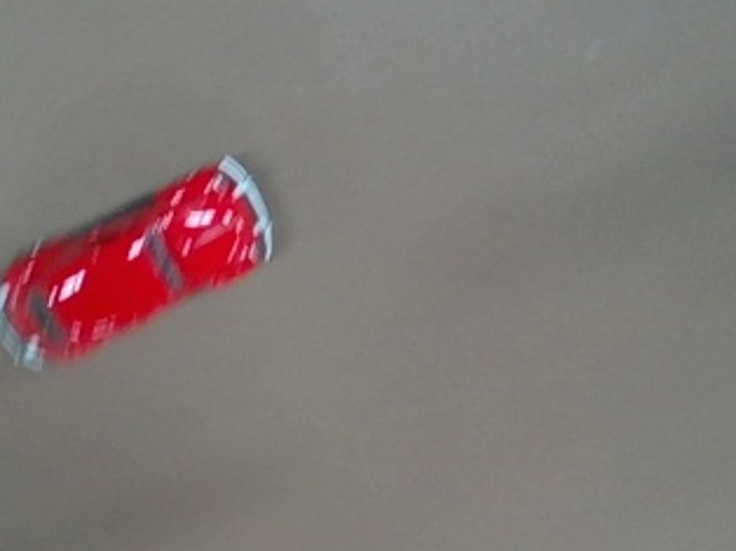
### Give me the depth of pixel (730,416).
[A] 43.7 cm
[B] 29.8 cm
[A] 43.7 cm

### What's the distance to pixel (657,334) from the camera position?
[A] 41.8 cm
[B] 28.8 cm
[A] 41.8 cm

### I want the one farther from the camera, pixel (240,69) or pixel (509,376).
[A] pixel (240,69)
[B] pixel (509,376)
[B] pixel (509,376)

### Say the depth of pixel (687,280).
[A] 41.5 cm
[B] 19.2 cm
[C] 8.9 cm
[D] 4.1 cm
[A] 41.5 cm

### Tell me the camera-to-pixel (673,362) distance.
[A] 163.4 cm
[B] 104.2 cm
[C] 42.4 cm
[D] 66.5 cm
[C] 42.4 cm

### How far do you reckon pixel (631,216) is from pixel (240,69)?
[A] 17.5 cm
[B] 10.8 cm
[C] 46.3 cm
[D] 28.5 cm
[A] 17.5 cm

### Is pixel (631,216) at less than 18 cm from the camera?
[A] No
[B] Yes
[A] No

